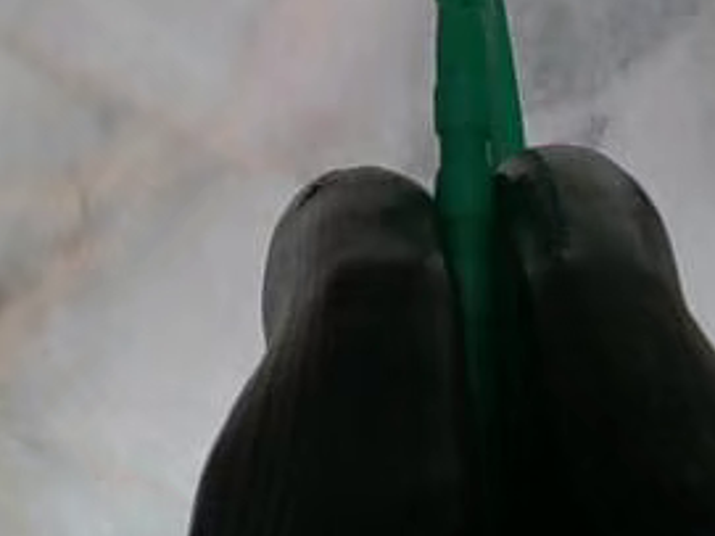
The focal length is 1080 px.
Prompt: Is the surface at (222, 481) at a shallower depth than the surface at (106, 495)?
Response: Yes

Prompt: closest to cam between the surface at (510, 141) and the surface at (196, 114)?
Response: The surface at (510, 141)

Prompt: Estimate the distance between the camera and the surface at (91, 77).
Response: 682 millimeters

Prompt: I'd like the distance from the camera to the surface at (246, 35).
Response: 647 millimeters

